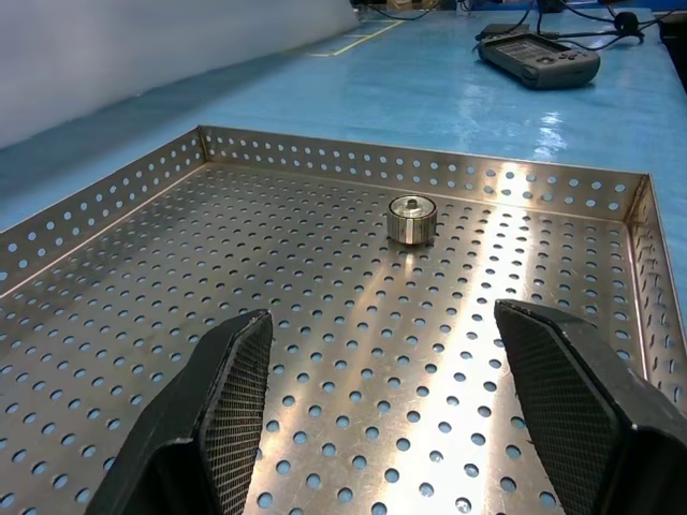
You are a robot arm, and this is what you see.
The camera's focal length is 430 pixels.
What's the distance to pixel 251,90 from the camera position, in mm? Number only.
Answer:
635
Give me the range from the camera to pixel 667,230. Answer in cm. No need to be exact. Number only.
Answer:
30
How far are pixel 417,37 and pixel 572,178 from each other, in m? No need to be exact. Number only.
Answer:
0.71
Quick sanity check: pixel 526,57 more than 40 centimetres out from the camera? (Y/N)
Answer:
Y.
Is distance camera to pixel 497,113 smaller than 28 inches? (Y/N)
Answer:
Y.
